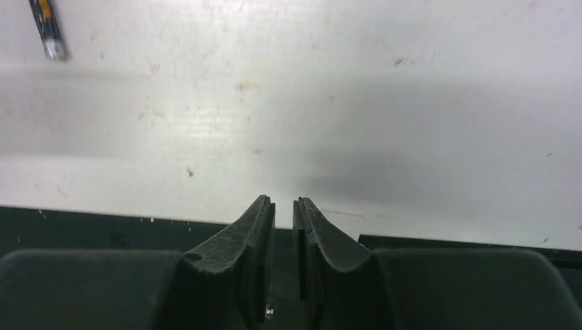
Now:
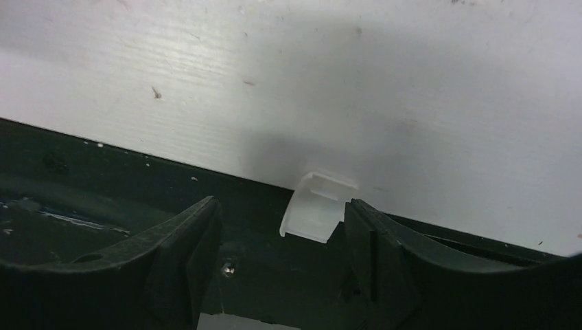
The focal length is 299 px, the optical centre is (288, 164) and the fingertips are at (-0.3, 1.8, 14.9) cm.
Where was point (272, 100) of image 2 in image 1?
[277, 161]
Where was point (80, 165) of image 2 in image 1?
[138, 238]
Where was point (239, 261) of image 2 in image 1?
[276, 301]
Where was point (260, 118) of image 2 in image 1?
[271, 177]
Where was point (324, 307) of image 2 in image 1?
out of view
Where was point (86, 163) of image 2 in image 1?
[143, 236]
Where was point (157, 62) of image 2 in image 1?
[188, 150]
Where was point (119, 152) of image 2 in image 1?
[166, 223]
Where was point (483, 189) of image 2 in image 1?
[474, 200]
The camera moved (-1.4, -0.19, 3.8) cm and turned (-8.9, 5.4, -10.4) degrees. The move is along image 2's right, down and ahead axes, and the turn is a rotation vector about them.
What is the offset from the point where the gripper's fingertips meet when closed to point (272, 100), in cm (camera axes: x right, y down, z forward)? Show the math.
Same point in image 1: (277, 161)
Lens distortion: small
With the camera's turn undone = (277, 161) rotated by (8.9, -5.4, 10.4) degrees = (253, 110)
Disparity in x = 253 - 272 = -19 px
Pixels from centre = 253 - 288 = -35 px
Depth = (focal length × move right - pixels from centre × move ahead) / disparity = (299 × (-1.4) - (-35) × 3.8) / (-19) = (-418.6 - (-133)) / (-19) = -285.6 / (-19) = 15.0 cm
Right of the camera = (x - centre x) × depth / focal length = (272 - 288) × 15.0 / 299 = -0.8 cm
Down from the camera = (y - centre y) × depth / focal length = (100 - 164) × 15.0 / 299 = -3.2 cm
From the fingertips = (right, down, depth) - fingertips = (-0.8, -3.2, 15.0) - (-0.3, 1.8, 14.9) = (-0.5, -5.0, 0.1) cm
Would closing now pinch that exact spot? no
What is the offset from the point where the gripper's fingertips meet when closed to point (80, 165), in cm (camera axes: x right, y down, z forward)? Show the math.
Same point in image 1: (138, 238)
Lens distortion: small
With the camera's turn undone = (138, 238) rotated by (8.9, -5.4, 10.4) degrees = (97, 161)
Disparity in x = 97 - 80 = 17 px
Pixels from centre = 97 - 288 = -191 px
Depth = (focal length × move right - pixels from centre × move ahead) / disparity = (299 × (-1.4) - (-191) × 3.8) / 17 = (-418.6 - (-725.8)) / 17 = 307.2 / 17 = 18.1 cm
Right of the camera ≈ -12.8 cm
Down from the camera ≈ 0.1 cm
From the fingertips = (right, down, depth) - fingertips = (-12.8, 0.1, 18.1) - (-0.3, 1.8, 14.9) = (-12.5, -1.7, 3.2) cm
Would closing now pinch that exact spot? no
